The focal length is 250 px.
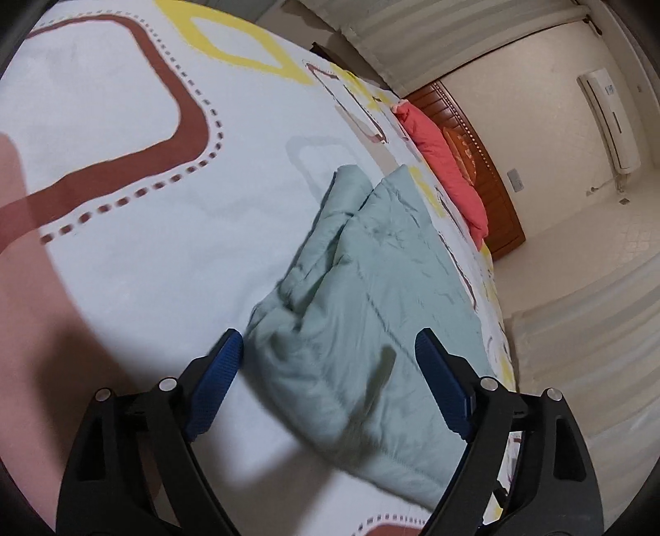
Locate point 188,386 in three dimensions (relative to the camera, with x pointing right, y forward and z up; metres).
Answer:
(-0.044, 0.065, -0.038)

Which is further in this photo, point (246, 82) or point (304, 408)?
point (246, 82)

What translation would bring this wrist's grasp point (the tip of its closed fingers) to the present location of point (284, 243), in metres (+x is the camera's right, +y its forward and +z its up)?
(-0.028, 0.023, 0.050)

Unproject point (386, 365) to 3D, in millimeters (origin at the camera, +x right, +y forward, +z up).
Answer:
(34, 144, -59)

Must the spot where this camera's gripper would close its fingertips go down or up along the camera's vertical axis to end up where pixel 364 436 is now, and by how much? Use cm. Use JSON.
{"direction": "down", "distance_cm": 5.5}

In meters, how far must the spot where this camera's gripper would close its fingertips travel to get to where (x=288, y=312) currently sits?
0.025

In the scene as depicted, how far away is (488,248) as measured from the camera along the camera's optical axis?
166.6cm

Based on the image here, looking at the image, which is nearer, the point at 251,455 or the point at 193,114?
the point at 251,455

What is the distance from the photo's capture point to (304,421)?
10.1cm

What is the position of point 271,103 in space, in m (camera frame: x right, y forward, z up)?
(-0.058, 0.209, 0.162)

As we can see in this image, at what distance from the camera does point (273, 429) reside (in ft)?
0.327

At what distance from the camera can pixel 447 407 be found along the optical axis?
0.076 meters

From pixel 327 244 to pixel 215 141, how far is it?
0.102 metres

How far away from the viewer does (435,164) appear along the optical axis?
3.703 feet

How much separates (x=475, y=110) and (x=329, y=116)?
1653 mm

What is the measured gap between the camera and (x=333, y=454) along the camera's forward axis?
10.6 cm

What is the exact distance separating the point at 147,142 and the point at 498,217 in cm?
199.4

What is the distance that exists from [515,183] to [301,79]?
182.8 centimetres

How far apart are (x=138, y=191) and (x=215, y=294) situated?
0.063 metres

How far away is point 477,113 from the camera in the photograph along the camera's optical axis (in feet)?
4.291

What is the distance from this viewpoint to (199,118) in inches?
5.21

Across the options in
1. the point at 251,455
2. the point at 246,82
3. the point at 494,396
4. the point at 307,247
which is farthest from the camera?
the point at 246,82

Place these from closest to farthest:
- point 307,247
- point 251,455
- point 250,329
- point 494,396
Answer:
point 494,396 → point 251,455 → point 250,329 → point 307,247

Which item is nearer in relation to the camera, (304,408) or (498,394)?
(498,394)

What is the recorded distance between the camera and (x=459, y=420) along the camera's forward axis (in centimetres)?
6.5

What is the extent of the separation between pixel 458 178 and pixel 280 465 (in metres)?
1.406

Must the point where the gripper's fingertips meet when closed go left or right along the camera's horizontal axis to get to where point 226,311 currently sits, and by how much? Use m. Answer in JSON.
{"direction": "left", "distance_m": 0.047}
